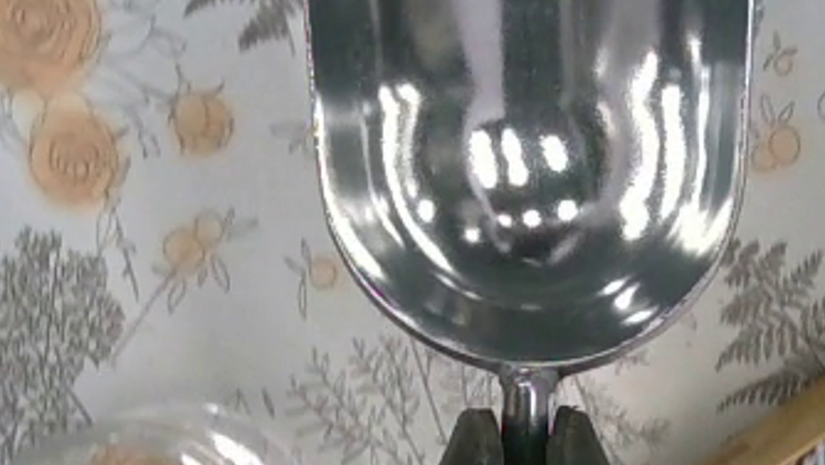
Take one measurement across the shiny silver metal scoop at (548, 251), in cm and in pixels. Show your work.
True size ≈ 5.2 cm
Edges: (342, 251), (720, 251)
Size in pixels = 720 - 342 = 378 px
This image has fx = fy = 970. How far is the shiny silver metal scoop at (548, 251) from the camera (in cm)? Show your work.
Distance = focal length * true size / size in pixels = 970 * 5.2 / 378 = 13.3 cm
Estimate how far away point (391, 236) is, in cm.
13.7
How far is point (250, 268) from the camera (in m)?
0.292
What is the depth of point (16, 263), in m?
0.289
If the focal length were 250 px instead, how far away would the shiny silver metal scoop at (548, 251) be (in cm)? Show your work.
Distance = focal length * true size / size in pixels = 250 * 5.2 / 378 = 3.4 cm
